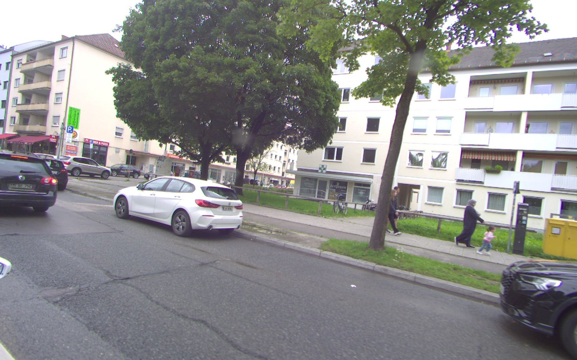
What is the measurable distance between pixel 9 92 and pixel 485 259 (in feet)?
205

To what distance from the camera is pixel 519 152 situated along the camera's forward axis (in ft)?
74.9

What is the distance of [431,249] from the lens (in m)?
9.26

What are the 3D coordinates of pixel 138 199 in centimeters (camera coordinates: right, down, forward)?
(-427, 32, 836)

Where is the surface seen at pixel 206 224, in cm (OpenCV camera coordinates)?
(-204, 86, 723)

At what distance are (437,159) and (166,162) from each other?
22641mm

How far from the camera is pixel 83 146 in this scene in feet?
121

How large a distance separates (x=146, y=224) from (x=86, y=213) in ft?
6.52

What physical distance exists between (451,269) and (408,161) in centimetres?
2135

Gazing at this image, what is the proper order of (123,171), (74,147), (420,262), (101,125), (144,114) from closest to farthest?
(420,262)
(144,114)
(123,171)
(74,147)
(101,125)

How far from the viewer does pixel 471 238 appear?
1034 cm

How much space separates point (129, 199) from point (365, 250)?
6753 mm

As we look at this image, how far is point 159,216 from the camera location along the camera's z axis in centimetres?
788

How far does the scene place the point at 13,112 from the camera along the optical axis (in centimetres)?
4357

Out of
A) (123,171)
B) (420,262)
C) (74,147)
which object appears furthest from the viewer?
(74,147)

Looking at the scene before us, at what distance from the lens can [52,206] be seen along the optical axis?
6.92 meters

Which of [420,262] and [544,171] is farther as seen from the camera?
[544,171]

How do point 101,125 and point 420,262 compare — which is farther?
point 101,125

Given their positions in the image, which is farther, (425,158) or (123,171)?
(123,171)

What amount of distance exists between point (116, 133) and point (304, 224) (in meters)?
38.6

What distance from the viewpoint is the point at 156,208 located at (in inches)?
313

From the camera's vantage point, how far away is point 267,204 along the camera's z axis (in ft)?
54.3

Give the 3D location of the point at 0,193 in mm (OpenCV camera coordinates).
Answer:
(-5849, 105, 5988)
